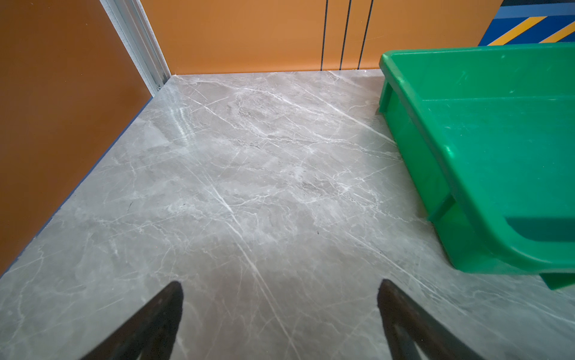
**Question:** Tell me whether the green storage box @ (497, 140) is left or right of the end effector.
**Answer:** Right.

**Question:** From the gripper's perspective, how far above or below its aim is the green storage box, in cm?
**Answer:** Up: 1.9 cm.

**Question:** how far ahead along the gripper direction is the green storage box
Give it in cm.
**Answer:** About 15.9 cm.

